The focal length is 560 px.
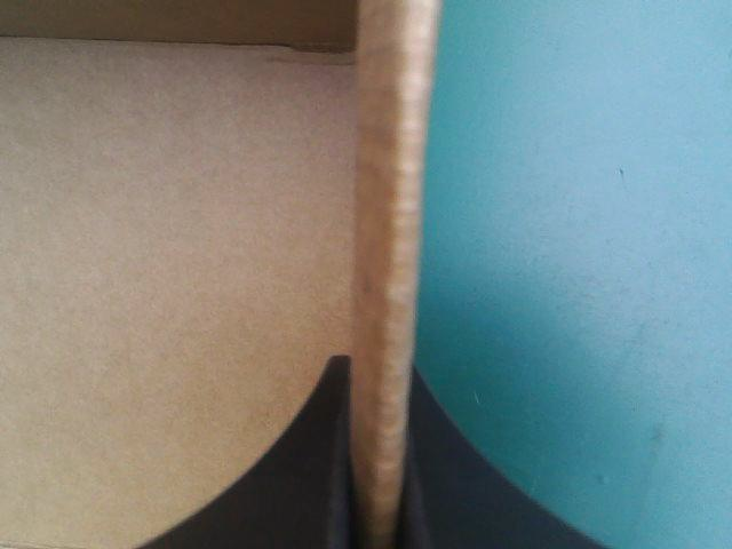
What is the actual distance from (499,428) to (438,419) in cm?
26.0

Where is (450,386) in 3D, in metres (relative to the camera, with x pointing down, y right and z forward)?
(0.084, 0.052, 0.345)

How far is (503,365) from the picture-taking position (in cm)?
33.6

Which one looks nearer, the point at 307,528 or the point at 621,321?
the point at 307,528

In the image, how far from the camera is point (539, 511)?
6.8 centimetres

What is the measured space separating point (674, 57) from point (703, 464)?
226 mm

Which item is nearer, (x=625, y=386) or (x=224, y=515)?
(x=224, y=515)

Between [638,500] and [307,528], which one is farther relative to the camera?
[638,500]

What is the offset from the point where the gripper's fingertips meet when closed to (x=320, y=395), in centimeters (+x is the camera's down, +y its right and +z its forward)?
(-0.6, -0.9, -2.3)

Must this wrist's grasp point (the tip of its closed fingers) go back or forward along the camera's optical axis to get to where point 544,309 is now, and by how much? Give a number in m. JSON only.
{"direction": "forward", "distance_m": 0.211}

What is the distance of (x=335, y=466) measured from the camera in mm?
78

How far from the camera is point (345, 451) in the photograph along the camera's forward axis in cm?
8.3

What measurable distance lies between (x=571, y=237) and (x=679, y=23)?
0.141 metres

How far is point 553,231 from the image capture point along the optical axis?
34.1cm

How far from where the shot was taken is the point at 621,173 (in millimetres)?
333

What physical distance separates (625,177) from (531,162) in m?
0.054

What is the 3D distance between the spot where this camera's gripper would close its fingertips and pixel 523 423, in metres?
0.233

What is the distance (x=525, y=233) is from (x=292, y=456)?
290 millimetres

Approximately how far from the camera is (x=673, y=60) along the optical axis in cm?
33.3

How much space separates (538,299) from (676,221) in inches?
3.37

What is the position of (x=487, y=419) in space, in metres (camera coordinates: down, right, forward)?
(0.101, 0.072, 0.334)

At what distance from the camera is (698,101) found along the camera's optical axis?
0.324m

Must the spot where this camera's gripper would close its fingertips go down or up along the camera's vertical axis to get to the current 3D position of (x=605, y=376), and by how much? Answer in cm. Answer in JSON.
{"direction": "down", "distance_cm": 3.9}

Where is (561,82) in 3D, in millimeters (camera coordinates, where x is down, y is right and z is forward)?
(-103, 123, 356)

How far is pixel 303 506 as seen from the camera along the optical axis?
6.7 centimetres
